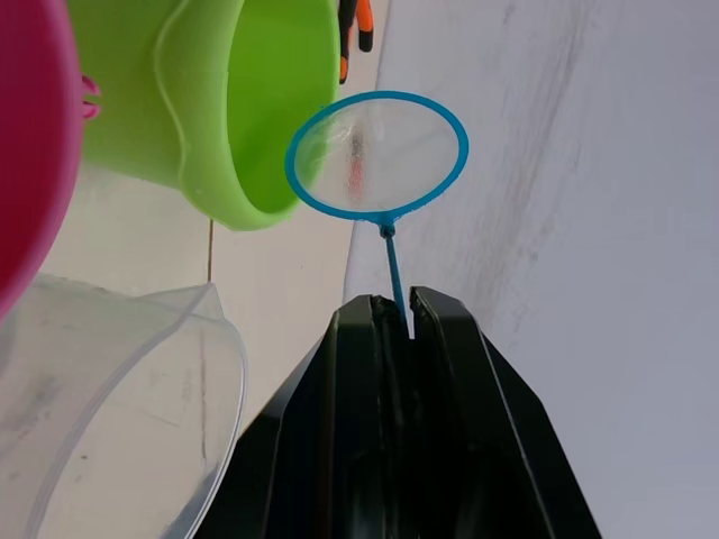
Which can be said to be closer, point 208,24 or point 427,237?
point 208,24

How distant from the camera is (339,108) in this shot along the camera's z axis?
7.25 inches

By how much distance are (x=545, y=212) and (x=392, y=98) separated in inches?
17.57

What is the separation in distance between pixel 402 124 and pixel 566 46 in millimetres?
441

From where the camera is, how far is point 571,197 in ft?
1.836

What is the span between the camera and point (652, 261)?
0.544 metres

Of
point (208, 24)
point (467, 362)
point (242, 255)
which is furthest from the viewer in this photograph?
point (242, 255)

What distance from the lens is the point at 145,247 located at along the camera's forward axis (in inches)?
9.58

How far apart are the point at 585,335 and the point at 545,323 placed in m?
0.054

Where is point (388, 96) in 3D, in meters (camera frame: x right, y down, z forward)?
(0.012, -0.075, 0.193)

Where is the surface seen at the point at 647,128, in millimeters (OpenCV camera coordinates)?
(337, -161, 509)

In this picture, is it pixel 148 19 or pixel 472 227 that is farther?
pixel 472 227

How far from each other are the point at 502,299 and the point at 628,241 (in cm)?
17.6

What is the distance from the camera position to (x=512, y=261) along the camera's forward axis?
61.1 centimetres

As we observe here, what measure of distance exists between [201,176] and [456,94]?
0.477 metres

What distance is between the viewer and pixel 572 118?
0.531 m

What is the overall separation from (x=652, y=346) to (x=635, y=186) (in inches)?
8.33

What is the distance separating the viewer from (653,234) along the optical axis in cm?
53.6

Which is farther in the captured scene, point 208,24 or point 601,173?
point 601,173

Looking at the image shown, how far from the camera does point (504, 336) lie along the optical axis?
0.650 metres

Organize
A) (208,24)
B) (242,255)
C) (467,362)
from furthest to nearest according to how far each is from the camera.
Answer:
(242,255)
(208,24)
(467,362)

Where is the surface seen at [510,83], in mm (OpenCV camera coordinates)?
(186, -225, 539)

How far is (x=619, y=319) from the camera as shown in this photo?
57.8 centimetres
